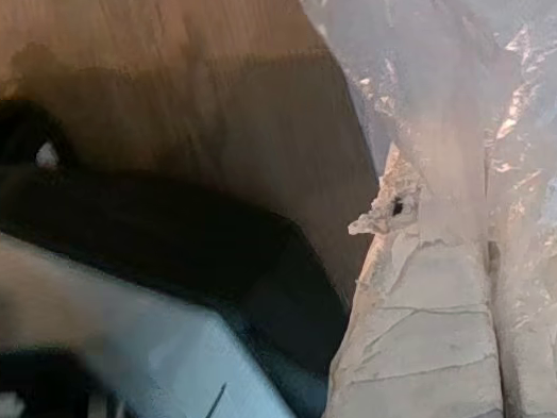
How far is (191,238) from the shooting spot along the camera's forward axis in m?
0.54

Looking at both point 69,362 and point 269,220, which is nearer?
point 69,362

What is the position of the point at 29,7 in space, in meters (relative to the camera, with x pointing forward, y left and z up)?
(0.644, 0.216, 0.178)

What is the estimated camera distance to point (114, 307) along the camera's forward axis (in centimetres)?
47.1

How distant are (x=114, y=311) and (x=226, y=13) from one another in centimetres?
28.2

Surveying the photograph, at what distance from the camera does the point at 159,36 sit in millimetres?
637

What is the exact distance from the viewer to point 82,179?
0.52 meters

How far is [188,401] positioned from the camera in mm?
514

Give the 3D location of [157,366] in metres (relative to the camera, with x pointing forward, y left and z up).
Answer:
(0.497, 0.079, -0.106)

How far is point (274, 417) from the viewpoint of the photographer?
52.6cm

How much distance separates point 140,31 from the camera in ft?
2.09

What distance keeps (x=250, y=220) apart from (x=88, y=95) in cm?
19.3

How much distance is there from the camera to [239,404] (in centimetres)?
51.8

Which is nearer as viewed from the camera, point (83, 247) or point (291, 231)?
point (83, 247)

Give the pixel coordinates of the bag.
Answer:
(537, 20)

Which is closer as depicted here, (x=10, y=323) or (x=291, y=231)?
(x=10, y=323)

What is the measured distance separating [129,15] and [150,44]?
1.19 inches

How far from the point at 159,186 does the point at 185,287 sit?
6.57 inches
